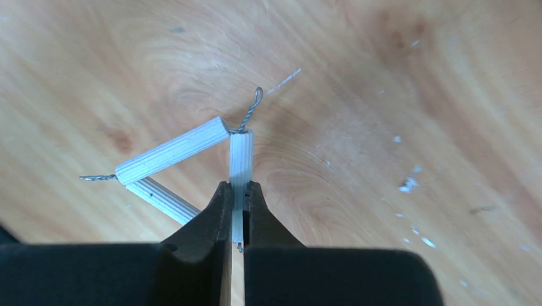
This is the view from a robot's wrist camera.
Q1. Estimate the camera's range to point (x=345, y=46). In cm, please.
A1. It's about 16.5 cm away.

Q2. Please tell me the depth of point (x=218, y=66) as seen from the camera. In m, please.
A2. Roughly 0.171 m.

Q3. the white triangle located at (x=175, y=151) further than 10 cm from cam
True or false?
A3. True.

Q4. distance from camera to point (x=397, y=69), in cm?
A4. That's 16.7 cm.

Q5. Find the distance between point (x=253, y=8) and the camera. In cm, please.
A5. 16.1 cm, roughly.

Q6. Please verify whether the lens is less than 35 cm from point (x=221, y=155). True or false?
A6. True.

